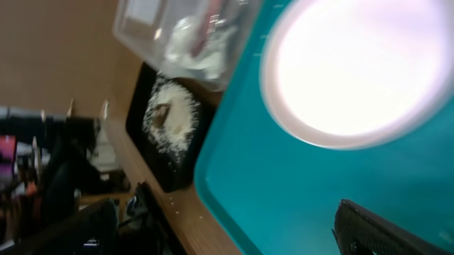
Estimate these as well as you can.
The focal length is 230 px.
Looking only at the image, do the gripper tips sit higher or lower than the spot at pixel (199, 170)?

lower

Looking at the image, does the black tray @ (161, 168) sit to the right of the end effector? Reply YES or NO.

NO

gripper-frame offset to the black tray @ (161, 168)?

left 13.7 centimetres, down 21.2 centimetres and forward 33.2 centimetres

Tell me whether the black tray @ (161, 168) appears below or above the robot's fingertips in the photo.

above

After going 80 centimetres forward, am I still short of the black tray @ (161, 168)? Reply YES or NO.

NO

